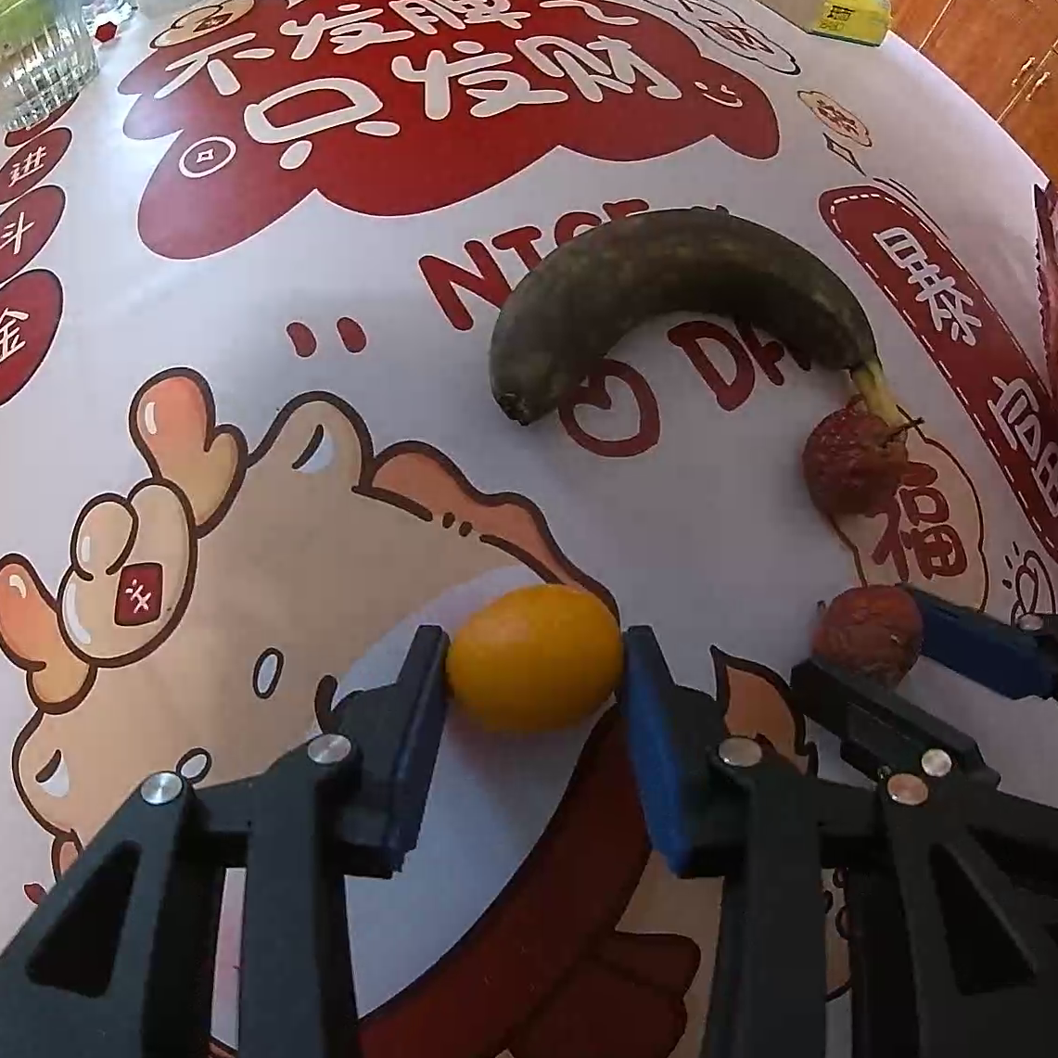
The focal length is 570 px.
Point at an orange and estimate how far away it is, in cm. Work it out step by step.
Location: (536, 659)
Edge pixels: (447, 657), (622, 657)
Size in the image = 622 - 447 = 175 px
Real size ~ 3.4 cm
Distance from the camera = focal length * real size / size in the image = 570 * 3.4 / 175 = 11.1 cm
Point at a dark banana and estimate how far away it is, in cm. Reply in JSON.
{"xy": [633, 271], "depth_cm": 14.2}
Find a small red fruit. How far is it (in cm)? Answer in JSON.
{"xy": [871, 630], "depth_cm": 11.7}
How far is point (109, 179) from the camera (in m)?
0.17
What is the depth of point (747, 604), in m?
0.14
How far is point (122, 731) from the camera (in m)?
0.11
